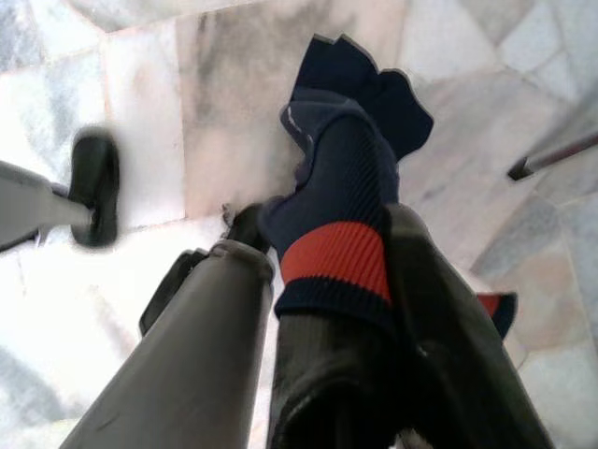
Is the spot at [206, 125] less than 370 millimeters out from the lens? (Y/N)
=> N
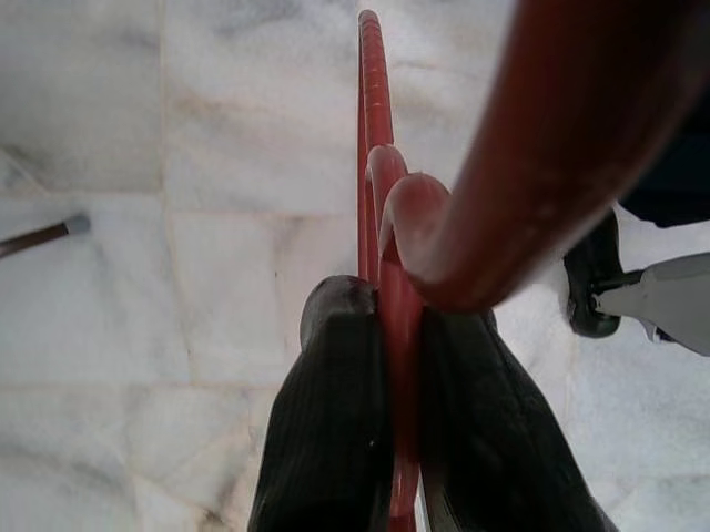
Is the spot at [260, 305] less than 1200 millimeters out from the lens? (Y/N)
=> Y
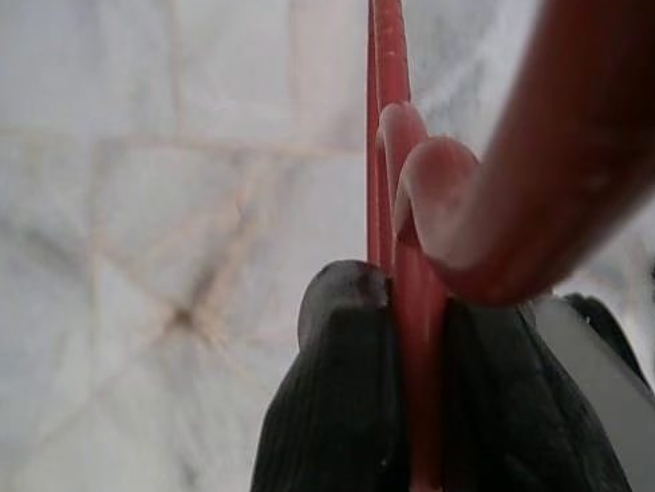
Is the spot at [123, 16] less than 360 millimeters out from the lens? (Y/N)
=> N
